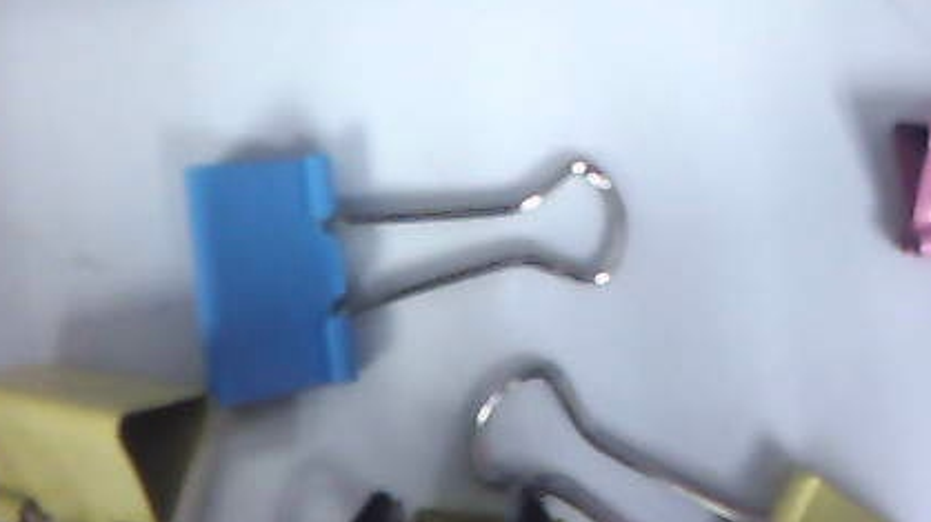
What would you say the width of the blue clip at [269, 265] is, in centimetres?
1.5 cm
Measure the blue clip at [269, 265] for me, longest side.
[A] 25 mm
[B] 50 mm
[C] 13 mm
A
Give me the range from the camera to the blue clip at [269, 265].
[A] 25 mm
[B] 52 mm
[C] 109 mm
C
